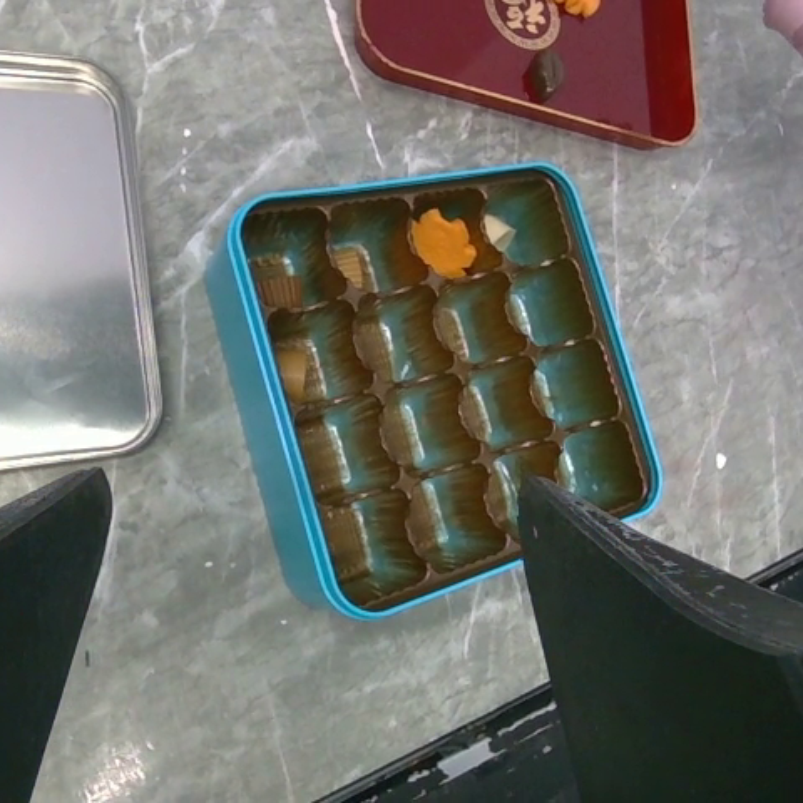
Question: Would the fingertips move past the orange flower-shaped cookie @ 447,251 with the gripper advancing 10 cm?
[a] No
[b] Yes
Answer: [a]

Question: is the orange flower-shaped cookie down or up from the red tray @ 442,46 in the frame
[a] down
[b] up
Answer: [a]

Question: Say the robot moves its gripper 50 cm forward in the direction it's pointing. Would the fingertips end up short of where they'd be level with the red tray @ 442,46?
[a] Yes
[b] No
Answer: [b]

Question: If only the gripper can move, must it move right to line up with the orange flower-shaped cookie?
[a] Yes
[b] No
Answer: [a]

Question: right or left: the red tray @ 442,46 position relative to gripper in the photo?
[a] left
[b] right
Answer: [b]

